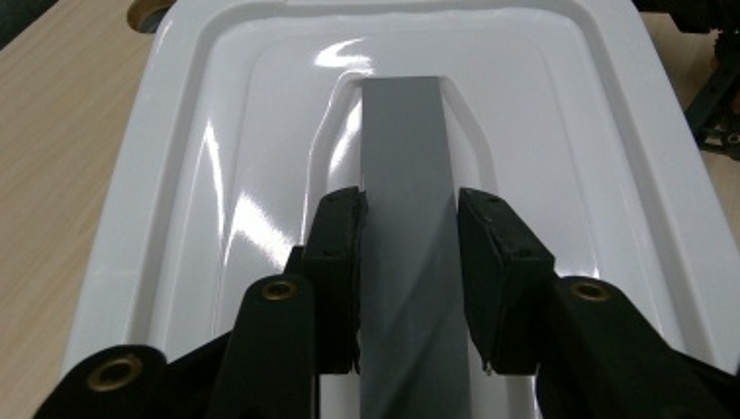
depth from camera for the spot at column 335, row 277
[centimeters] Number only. 7.2
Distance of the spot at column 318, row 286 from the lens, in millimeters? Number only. 73
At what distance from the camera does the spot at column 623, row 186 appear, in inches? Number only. 4.5
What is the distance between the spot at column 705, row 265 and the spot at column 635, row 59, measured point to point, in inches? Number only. 2.8
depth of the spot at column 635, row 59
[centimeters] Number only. 13.3
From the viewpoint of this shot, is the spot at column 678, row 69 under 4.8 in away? No.
